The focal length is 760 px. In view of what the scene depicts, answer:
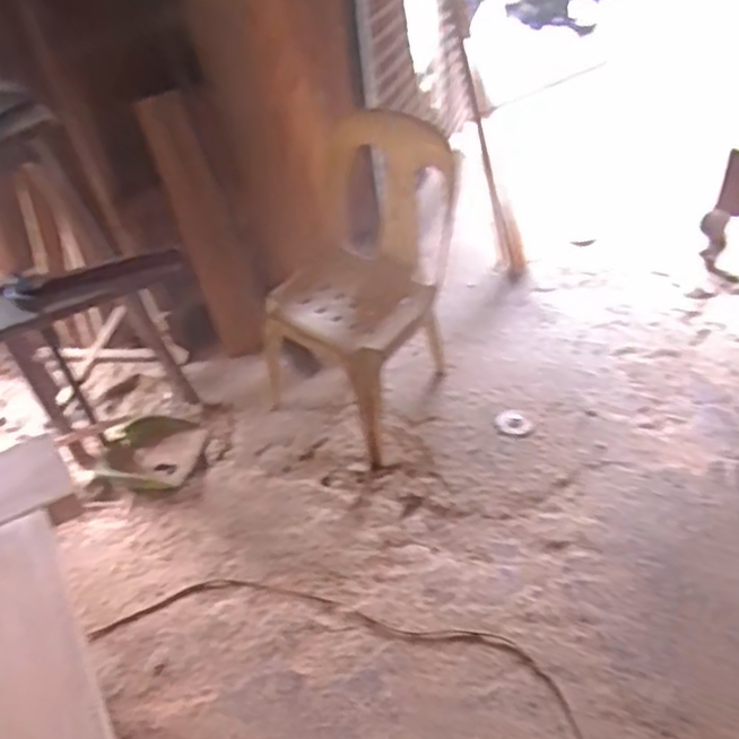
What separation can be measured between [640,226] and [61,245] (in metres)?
1.903

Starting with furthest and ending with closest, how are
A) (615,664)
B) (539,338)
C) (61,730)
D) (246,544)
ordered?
(539,338)
(246,544)
(615,664)
(61,730)

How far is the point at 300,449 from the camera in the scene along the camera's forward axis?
6.617ft

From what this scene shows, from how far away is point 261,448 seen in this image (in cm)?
202.0

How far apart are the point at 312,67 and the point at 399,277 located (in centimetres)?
76.8

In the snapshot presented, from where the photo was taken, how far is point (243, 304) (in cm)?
261.5

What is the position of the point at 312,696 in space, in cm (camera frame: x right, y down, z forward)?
(-11.2, 64.1, 148.1)

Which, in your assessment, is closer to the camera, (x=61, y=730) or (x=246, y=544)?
(x=61, y=730)

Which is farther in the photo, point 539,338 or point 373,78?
point 539,338

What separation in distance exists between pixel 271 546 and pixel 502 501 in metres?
0.560

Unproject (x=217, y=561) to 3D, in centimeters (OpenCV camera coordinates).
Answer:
(-35.3, 44.5, 175.4)

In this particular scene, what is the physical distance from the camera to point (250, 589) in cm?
170.0

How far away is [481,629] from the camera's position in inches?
60.65

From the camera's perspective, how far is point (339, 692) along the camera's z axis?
1.482m

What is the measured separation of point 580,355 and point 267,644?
1203 mm

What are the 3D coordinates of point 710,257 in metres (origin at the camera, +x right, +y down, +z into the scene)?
(1.124, -0.371, 2.494)

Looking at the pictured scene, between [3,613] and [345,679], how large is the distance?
81.0 cm

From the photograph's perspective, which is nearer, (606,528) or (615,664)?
(615,664)

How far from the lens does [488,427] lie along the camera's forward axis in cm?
200.5

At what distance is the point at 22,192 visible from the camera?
2120 mm

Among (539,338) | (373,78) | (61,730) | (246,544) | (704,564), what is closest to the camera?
(61,730)

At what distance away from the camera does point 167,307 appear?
217.1 cm
